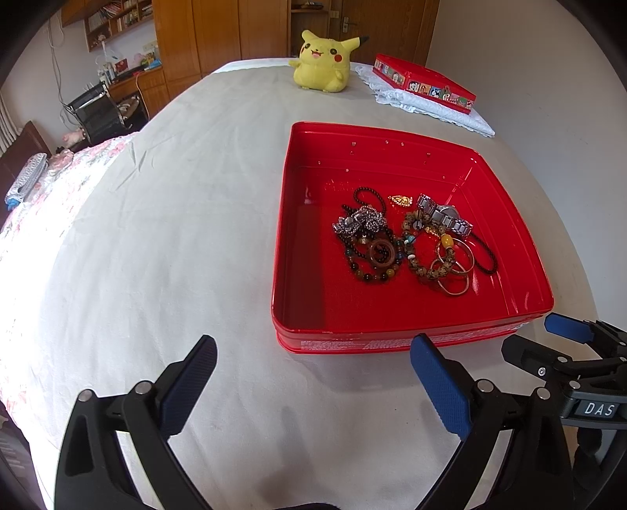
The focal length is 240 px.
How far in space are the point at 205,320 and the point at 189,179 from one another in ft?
0.650

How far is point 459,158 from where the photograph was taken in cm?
25.8

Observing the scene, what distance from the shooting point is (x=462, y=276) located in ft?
0.725

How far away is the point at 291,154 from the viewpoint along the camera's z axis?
211mm

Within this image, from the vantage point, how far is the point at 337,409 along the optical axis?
158 millimetres

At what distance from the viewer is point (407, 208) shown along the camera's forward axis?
26.5 centimetres

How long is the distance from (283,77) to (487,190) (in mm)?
600

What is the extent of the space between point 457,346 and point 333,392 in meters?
0.121

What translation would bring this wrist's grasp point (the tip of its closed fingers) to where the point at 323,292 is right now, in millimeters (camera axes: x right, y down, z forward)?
(9, -13, 76)

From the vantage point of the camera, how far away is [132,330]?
0.571 ft

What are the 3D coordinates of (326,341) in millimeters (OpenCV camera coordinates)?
(8, 44, 137)

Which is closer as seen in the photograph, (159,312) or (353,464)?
(353,464)

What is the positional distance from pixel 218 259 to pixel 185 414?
16.6cm

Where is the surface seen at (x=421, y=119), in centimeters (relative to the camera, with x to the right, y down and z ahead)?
(23.8, -32.5, 41.8)

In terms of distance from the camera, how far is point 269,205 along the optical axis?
25.3 cm

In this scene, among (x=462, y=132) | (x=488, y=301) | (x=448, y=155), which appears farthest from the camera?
(x=462, y=132)

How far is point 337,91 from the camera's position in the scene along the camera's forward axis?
45.2 centimetres

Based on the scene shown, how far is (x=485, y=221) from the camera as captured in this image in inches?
9.78

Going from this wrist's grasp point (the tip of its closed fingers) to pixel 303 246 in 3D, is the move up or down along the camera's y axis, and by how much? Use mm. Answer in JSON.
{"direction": "up", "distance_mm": 54}

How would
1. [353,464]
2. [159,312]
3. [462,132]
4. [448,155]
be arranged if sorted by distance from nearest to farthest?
[353,464] → [159,312] → [448,155] → [462,132]

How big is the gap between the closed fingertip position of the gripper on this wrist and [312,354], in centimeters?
5.9

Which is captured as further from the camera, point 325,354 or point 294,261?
point 294,261

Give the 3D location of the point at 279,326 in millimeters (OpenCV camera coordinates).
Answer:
(-18, 31, 123)

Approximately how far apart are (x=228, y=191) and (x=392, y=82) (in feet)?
1.752

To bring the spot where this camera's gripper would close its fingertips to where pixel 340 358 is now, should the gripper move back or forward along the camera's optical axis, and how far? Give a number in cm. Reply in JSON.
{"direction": "forward", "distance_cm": 4.8}

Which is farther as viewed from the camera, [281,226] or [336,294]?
[336,294]

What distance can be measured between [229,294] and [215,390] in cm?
8.3
